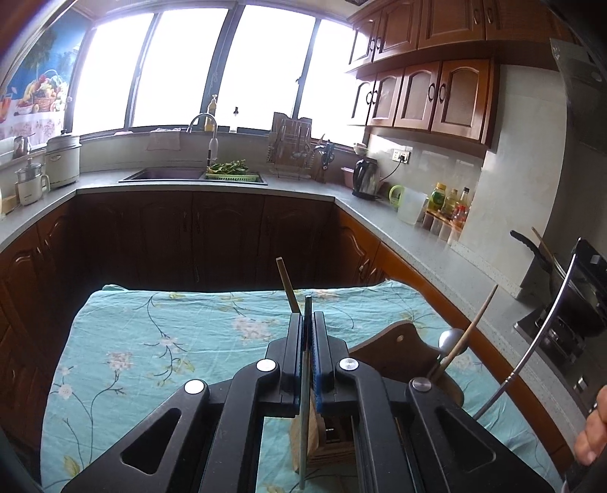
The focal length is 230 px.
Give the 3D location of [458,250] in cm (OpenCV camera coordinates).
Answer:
(67.6, -4.6, 91.4)

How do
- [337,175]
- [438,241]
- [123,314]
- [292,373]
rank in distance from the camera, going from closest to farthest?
[292,373] < [123,314] < [438,241] < [337,175]

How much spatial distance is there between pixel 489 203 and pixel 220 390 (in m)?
1.075

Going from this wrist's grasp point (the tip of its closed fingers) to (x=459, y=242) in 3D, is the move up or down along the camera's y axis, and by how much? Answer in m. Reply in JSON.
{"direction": "up", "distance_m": 0.113}

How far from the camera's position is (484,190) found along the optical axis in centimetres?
77.6

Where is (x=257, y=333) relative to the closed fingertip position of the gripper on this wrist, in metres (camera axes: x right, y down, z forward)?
(-0.077, 0.085, 0.248)

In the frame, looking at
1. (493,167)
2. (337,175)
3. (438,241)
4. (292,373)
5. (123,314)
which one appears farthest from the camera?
(337,175)

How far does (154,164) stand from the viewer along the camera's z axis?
4.426ft

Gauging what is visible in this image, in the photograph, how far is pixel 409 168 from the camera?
59.47 inches

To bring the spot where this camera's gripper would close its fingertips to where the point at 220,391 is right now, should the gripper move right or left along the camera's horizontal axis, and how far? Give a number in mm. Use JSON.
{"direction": "left", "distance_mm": 28}

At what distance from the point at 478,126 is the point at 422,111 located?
17.39 inches

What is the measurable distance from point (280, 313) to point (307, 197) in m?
0.902

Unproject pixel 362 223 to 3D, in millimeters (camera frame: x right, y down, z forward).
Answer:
(258, -170, 1067)

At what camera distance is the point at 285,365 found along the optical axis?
3.24 inches

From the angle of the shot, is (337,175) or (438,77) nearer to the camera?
(438,77)

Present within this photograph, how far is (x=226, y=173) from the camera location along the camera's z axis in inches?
51.08

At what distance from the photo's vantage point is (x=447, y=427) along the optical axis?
0.168 ft

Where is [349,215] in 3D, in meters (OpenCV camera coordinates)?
(0.219, -0.224, 1.162)

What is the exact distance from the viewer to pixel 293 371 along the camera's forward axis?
7.9 cm

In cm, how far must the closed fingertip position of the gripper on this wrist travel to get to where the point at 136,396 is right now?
27.9

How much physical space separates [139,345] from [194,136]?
151.7cm

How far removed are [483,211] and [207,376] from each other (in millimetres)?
1075

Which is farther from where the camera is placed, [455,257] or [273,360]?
[455,257]

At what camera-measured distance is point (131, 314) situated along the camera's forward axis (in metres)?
0.338

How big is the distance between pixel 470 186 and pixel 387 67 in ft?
3.250

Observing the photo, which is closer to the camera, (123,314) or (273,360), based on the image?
(273,360)

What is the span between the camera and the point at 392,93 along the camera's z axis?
1281 mm
